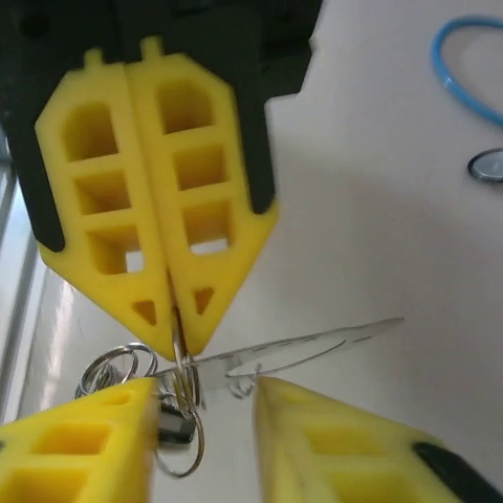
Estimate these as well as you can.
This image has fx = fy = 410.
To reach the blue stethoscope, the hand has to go right.
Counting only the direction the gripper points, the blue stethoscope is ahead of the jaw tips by 11 inches.
